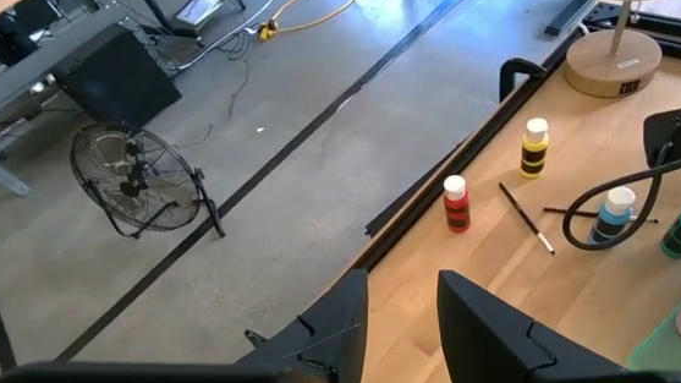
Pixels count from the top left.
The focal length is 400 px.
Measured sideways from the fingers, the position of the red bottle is 10.9 cm right.
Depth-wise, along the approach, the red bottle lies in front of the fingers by 40.4 cm.
